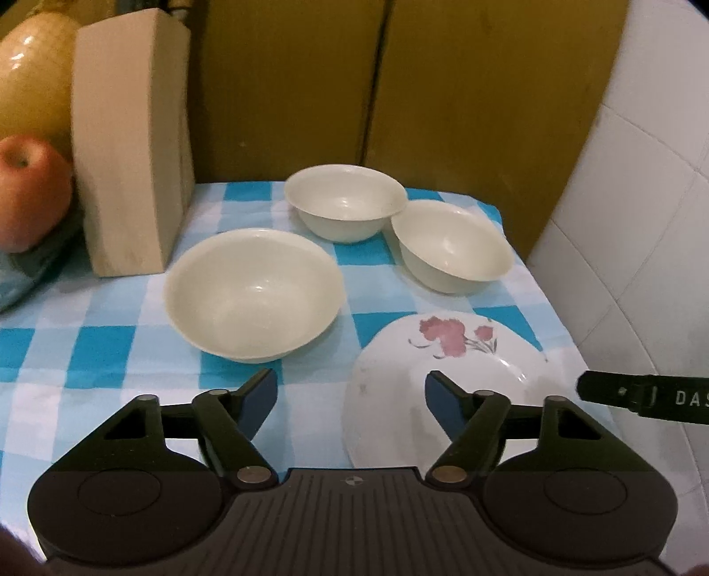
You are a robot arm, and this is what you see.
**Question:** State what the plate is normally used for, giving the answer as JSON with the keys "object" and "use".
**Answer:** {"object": "plate", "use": "serving food"}

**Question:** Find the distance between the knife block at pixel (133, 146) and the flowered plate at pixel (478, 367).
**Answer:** 298 millimeters

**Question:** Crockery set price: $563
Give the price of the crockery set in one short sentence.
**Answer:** The crockery set costs $563.

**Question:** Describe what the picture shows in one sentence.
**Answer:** A black gripper reaches over a blue and white checked surface holding three cream bowls and a white plate with pink flowers, with a wooden block and a red fruit off to the left.

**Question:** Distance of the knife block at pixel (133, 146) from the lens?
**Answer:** 180 millimeters

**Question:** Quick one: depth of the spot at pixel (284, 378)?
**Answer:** 203 millimeters

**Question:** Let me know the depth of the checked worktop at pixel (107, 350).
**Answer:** 186 millimeters

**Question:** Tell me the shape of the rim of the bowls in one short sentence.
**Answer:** The bowls have round rims.

